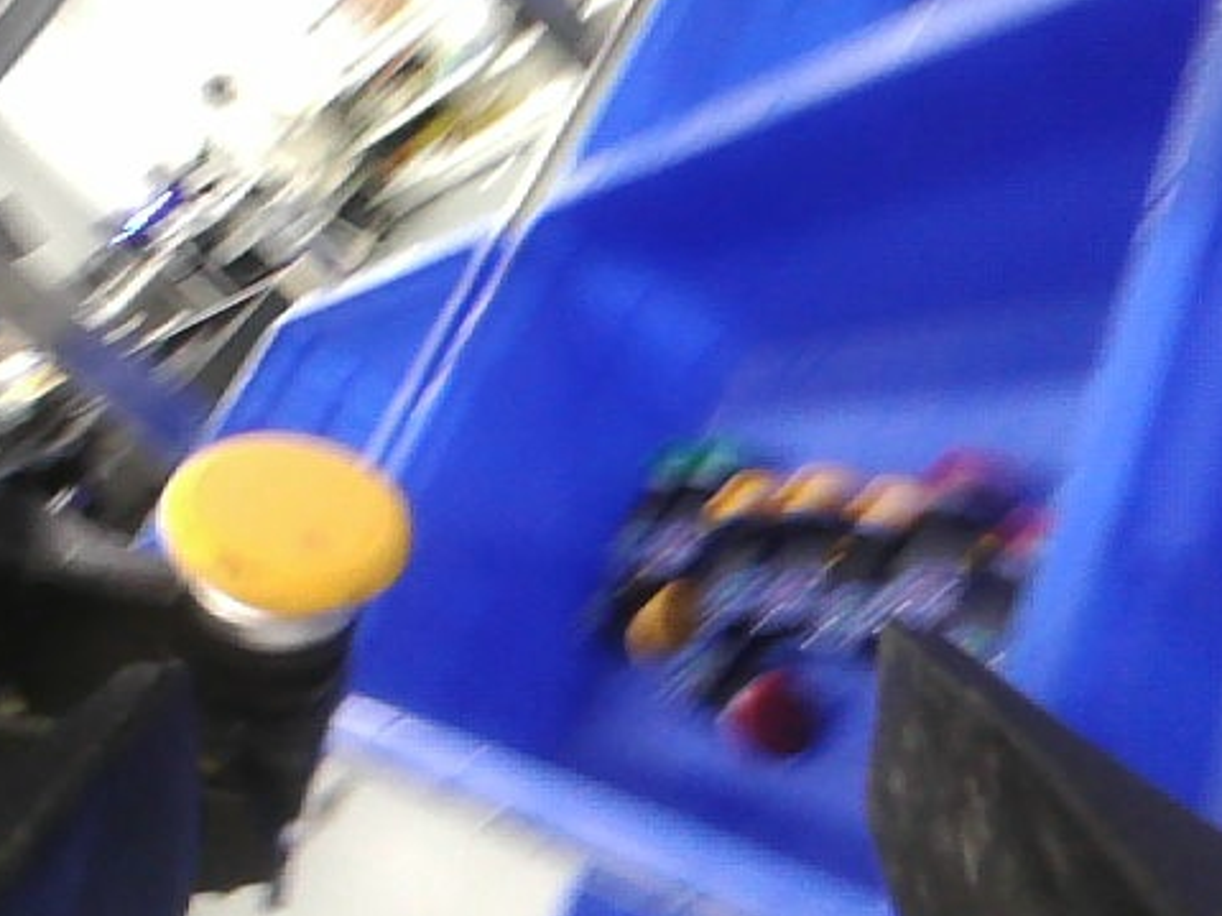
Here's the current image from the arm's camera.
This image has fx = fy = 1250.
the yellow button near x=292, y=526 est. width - 3.8 cm
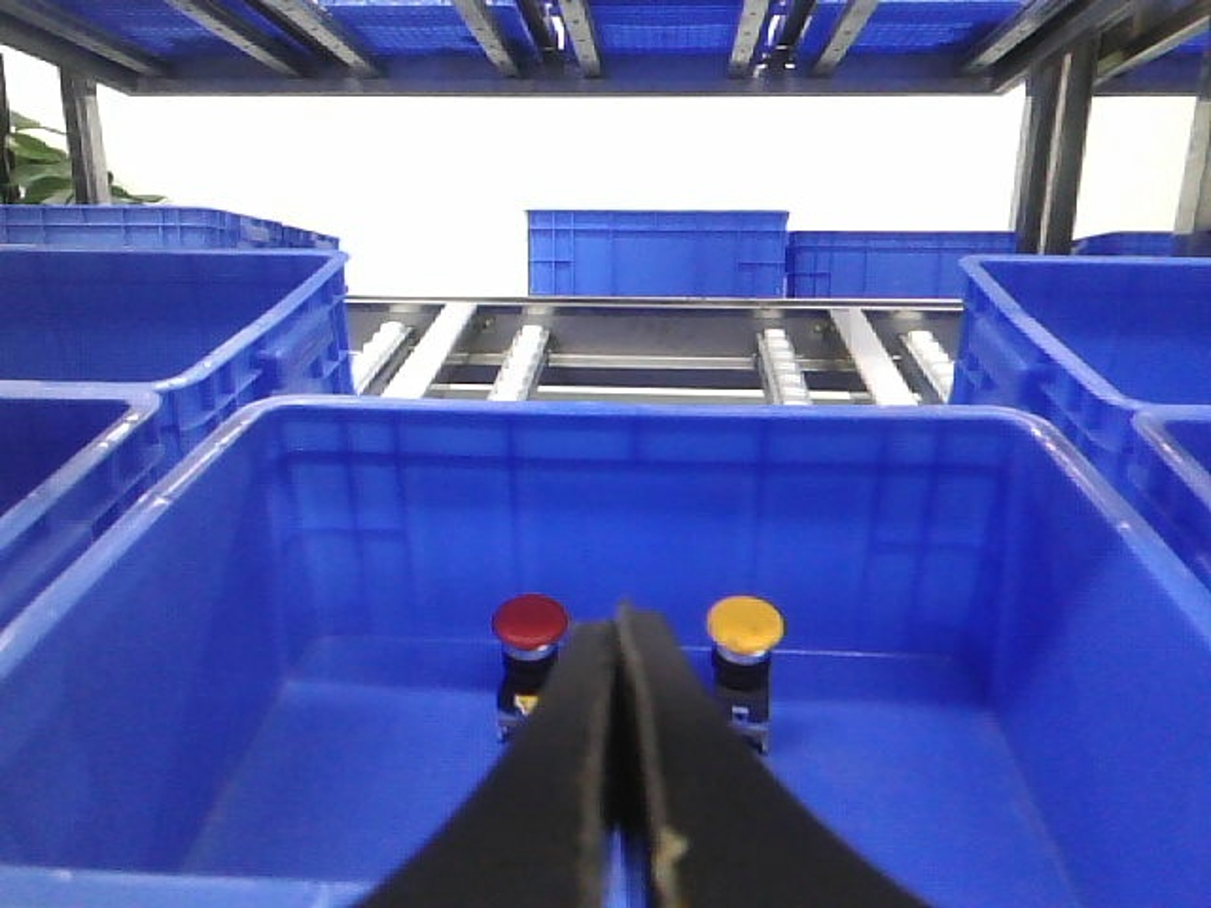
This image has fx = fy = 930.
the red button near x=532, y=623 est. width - 3.9 cm
